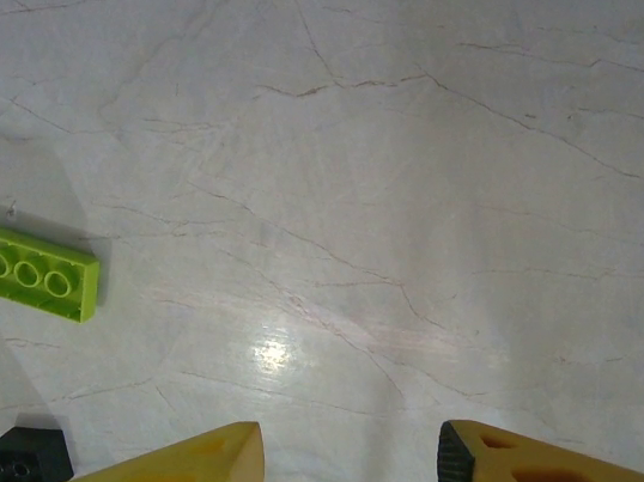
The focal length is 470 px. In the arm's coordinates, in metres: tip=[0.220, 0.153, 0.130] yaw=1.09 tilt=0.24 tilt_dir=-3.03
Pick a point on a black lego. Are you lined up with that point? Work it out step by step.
Black lego: pixel (24, 457)
Spot straight below the gripper: (385, 278)
Offset right in the picture ≈ -0.191 m
Offset up in the picture ≈ -0.102 m
Picture right, in the arm's axes = (cos(yaw), sin(yaw)) = (cos(1.09), sin(1.09)) = (0.462, 0.887)
Picture up, in the arm's axes = (-sin(yaw), cos(yaw)) = (-0.887, 0.462)
Move = offset right * picture right + offset up * picture up = -0.191 * (0.462, 0.887) + (-0.102) * (-0.887, 0.462) = (0.002, -0.217) m
New position = tip + move = (0.220, 0.153) + (0.002, -0.217) = (0.222, -0.064) m
Distance to move = sqrt(0.002^2 + (-0.217)^2) = 0.217 m
Lined up (within 0.02 m)? 0.217 >= 0.02, so no
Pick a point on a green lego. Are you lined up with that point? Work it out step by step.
Green lego: pixel (32, 272)
Spot straight below the gripper: (385, 278)
Offset right in the picture ≈ -0.171 m
Offset up in the picture ≈ 0.000 m
Picture right, in the arm's axes = (cos(yaw), sin(yaw)) = (cos(1.09), sin(1.09)) = (0.462, 0.887)
Picture up, in the arm's axes = (-sin(yaw), cos(yaw)) = (-0.887, 0.462)
Move = offset right * picture right + offset up * picture up = -0.171 * (0.462, 0.887) + 0.000 * (-0.887, 0.462) = (-0.079, -0.152) m
New position = tip + move = (0.220, 0.153) + (-0.079, -0.152) = (0.141, 0.001) m
Distance to move = sqrt((-0.079)^2 + (-0.152)^2) = 0.171 m
Lined up (within 0.02 m)? 0.171 >= 0.02, so no
